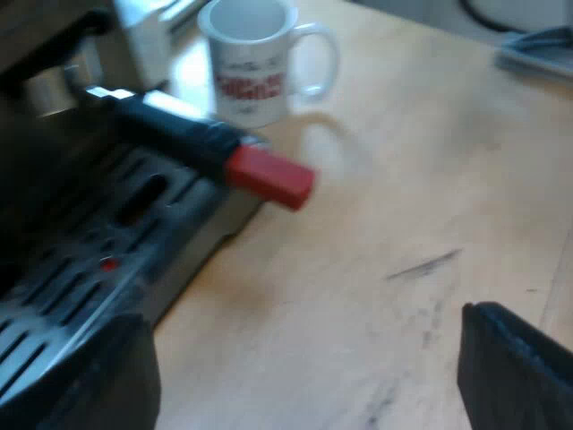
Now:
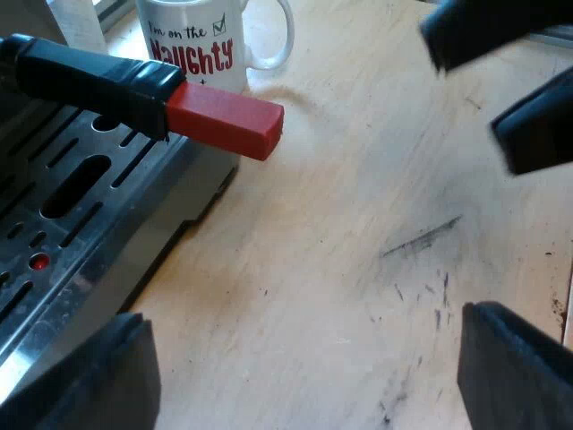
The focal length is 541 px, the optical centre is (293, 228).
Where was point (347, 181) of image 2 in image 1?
[366, 208]
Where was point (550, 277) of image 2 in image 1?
[528, 312]
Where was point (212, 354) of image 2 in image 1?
[238, 349]
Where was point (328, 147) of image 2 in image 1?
[352, 175]
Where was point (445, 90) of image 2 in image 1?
[464, 129]
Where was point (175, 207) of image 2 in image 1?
[217, 224]
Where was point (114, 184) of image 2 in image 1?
[171, 202]
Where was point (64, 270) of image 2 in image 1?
[127, 273]
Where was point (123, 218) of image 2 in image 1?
[176, 233]
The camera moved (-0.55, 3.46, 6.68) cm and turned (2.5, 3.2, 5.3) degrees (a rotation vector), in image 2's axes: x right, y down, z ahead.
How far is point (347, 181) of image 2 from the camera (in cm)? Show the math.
In image 1: (366, 208)
Lens distortion: small
Without the rotation = (366, 208) rotated by (-2.5, -3.2, -5.3) degrees = (334, 226)
Disparity in y = 226 - 181 = 45 px
Pixels from centre = 226 - 228 = -2 px
Depth = (focal length × move down - pixels from centre × move ahead) / disparity = (541 × 3.46 - (-2) × 6.68) / 45 = (1871.86 - (-13.36)) / 45 = 1885.22 / 45 = 41.9 cm
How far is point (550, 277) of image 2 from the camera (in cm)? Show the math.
In image 1: (528, 312)
Lens distortion: small
Without the rotation = (528, 312) rotated by (-2.5, -3.2, -5.3) degrees = (502, 314)
Disparity in x = 502 - 550 = -48 px
Pixels from centre = 502 - 293 = 209 px
Depth = (focal length × move right - pixels from centre × move ahead) / disparity = (541 × (-0.55) - 209 × 6.68) / (-48) = (-297.55 - 1396.12) / (-48) = -1693.67 / (-48) = 35.3 cm
